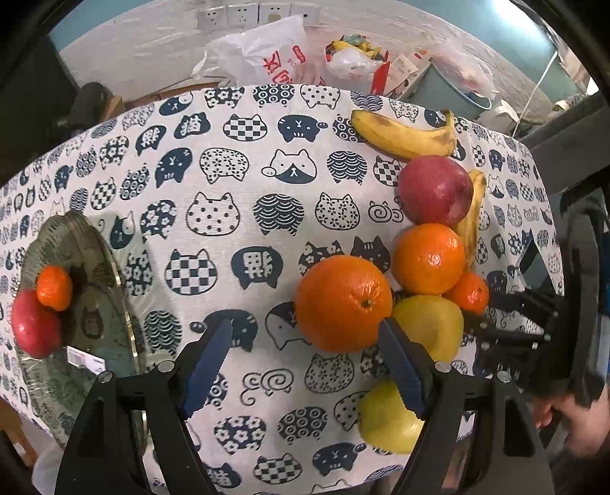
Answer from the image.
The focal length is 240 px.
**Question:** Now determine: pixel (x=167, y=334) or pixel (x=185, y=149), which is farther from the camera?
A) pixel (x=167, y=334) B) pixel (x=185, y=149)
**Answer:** B

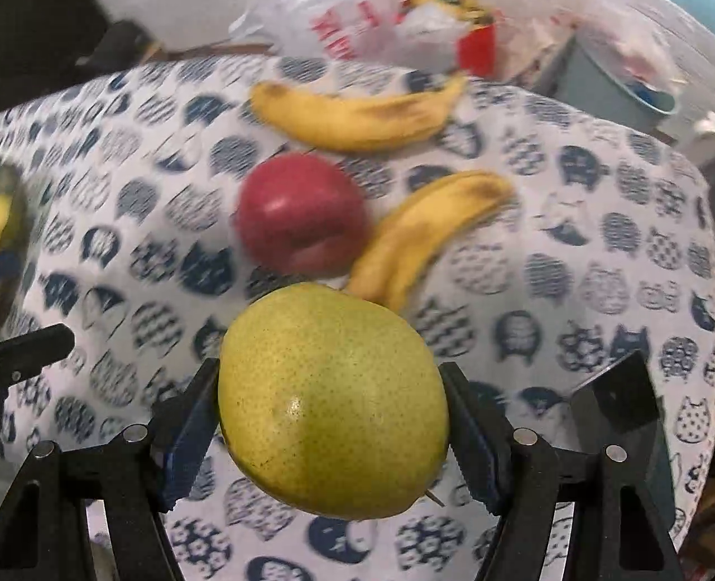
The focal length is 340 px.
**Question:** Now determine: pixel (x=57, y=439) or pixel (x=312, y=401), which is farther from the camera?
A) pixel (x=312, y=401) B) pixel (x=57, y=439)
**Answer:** B

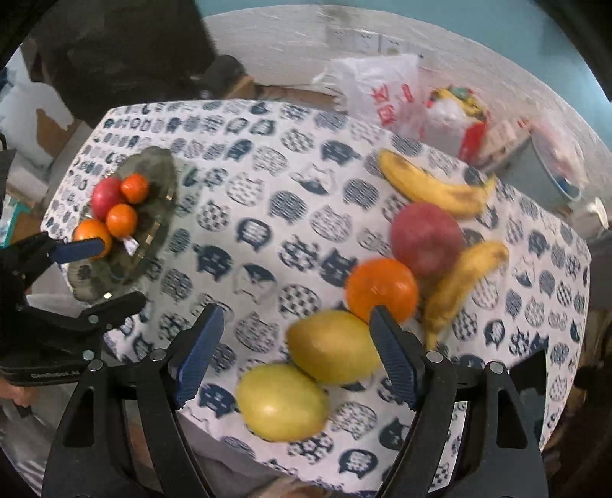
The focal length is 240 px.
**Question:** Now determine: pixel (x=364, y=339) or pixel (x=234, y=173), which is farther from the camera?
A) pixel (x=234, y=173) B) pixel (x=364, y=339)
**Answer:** A

